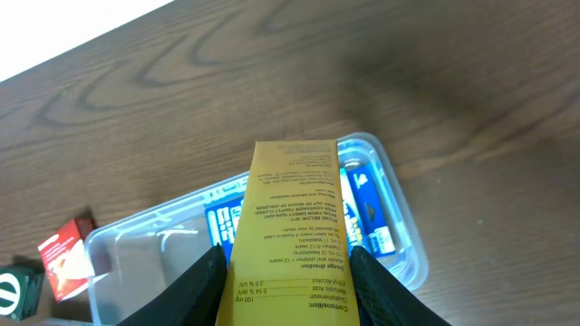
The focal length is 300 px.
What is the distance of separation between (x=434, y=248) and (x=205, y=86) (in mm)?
349

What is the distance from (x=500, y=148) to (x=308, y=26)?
0.869 feet

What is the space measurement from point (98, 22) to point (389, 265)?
52.7 cm

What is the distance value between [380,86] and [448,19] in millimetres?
108

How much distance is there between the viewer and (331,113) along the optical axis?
1.173 feet

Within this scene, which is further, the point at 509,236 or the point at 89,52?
the point at 89,52

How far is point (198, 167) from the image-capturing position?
0.39 m

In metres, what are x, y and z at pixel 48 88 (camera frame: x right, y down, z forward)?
(-0.398, -0.123, 0.485)

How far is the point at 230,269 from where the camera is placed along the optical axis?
0.284 ft

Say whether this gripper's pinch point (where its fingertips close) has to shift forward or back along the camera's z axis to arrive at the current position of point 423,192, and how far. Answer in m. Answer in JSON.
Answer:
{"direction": "forward", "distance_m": 0.224}

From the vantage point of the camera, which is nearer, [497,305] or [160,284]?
[497,305]

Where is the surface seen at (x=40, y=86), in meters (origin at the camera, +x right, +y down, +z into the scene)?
(-0.416, -0.127, 0.491)

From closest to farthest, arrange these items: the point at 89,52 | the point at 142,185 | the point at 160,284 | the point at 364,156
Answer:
the point at 364,156
the point at 160,284
the point at 142,185
the point at 89,52

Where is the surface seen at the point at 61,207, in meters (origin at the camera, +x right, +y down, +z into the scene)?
(-0.346, 0.071, 0.446)

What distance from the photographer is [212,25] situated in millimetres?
420

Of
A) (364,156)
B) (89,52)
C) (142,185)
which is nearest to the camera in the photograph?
(364,156)

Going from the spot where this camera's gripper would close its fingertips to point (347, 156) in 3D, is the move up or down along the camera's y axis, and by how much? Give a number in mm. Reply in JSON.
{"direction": "up", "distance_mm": 40}

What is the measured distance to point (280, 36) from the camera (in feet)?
1.28

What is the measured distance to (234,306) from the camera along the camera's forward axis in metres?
0.08

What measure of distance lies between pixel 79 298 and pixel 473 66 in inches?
23.35

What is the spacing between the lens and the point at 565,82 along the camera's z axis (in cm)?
29.8

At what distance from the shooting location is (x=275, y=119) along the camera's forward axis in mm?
375

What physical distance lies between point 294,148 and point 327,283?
6.4cm

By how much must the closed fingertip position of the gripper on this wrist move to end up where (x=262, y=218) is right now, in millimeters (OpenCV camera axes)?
(-8, -16, 5)

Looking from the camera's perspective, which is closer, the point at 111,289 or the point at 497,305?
the point at 497,305

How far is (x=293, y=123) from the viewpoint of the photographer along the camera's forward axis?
14.50 inches

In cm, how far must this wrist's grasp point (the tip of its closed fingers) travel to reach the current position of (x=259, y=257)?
1.2
